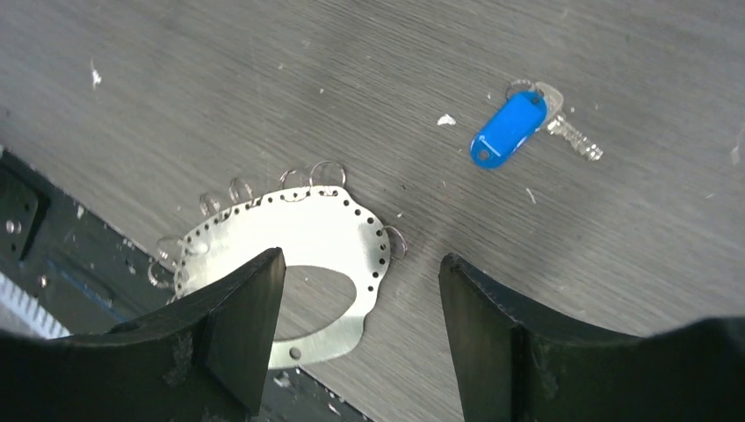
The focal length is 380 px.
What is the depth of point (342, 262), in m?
0.248
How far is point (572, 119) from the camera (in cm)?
20.6
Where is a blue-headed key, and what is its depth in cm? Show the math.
Pixel: (516, 122)
Endpoints: (475, 162), (541, 96)
Size in pixels = √((541 - 475)² + (162 - 96)²) = 93 px
Physical size ≈ 5.0 cm
Depth = focal length × physical size / size in pixels = 380 × 5.0 / 93 = 20.4 cm
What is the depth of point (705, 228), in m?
0.192
